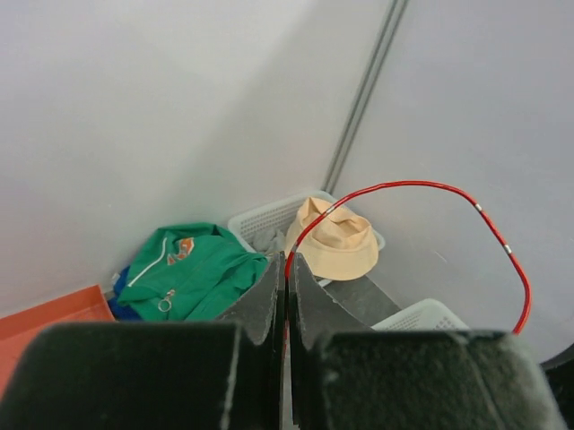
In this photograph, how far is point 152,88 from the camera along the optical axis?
555 mm

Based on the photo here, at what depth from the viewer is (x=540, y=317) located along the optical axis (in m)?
0.688

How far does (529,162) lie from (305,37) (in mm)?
482

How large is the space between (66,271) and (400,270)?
760 millimetres

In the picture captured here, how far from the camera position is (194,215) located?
78.7 cm

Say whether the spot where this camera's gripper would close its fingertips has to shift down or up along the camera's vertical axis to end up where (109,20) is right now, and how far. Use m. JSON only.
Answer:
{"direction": "up", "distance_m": 0.281}

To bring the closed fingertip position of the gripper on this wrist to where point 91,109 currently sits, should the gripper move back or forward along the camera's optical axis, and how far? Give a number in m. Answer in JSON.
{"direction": "forward", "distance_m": 0.367}

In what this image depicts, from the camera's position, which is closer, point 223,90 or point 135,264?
point 223,90

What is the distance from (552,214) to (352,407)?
0.765 meters

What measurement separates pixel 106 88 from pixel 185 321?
40.0 cm

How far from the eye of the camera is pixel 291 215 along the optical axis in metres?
0.974

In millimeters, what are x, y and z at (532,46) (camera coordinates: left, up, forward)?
(-414, 294, 598)

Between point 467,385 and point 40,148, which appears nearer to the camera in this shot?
point 467,385

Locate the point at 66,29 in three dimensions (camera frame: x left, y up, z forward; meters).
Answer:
(0.286, 0.238, 0.441)

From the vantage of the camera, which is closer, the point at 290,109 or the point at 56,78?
the point at 56,78

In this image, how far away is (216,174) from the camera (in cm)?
75.2

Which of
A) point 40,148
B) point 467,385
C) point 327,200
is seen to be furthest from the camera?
point 327,200

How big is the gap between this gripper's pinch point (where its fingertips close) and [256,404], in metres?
0.094

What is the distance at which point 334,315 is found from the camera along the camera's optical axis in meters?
0.082

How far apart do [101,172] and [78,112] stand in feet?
0.366

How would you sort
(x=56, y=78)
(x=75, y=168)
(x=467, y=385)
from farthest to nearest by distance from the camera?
(x=75, y=168) > (x=56, y=78) > (x=467, y=385)

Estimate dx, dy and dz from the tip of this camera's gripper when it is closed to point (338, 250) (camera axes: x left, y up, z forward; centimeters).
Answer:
(-10.4, -5.7, 63.1)

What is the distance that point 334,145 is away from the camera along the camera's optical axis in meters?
0.952

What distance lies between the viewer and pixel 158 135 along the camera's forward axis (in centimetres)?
61.1

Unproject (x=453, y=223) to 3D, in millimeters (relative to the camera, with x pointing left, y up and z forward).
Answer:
(-360, -16, 781)

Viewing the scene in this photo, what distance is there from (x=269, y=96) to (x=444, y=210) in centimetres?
45.9

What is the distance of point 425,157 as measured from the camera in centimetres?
79.3
